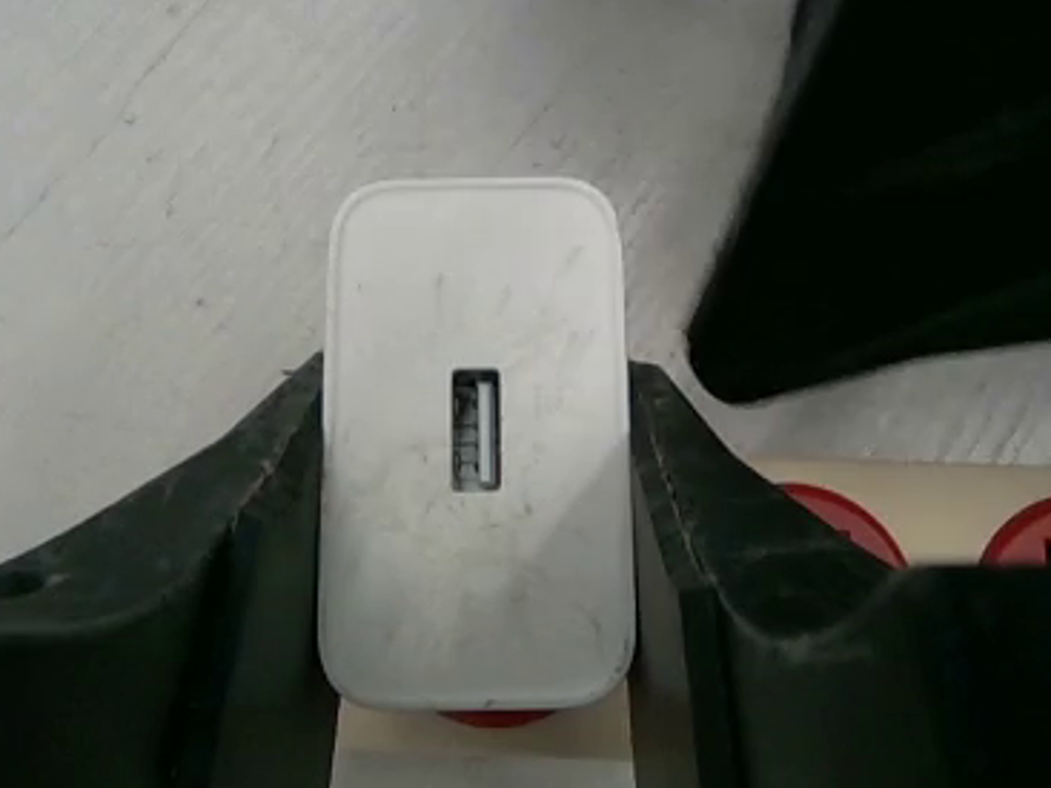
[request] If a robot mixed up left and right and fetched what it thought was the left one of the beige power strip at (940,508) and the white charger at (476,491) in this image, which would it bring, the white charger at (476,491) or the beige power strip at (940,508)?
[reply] the beige power strip
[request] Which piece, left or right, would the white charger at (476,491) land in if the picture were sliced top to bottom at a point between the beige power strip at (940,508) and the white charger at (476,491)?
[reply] left
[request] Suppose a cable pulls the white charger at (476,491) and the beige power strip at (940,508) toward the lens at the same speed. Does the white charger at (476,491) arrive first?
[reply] yes
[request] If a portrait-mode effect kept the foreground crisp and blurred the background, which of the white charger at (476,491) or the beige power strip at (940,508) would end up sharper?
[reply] the white charger
